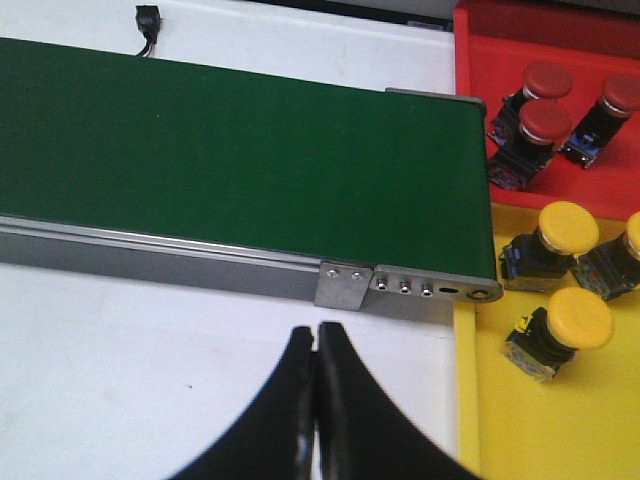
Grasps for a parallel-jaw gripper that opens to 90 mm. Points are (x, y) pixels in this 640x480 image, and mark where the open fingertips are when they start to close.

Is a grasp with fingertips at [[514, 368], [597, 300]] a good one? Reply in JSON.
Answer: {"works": true}

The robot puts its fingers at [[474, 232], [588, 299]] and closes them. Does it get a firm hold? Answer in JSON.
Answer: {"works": false, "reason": "slips"}

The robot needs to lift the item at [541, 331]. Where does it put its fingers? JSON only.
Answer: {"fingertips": [[524, 294], [593, 375]]}

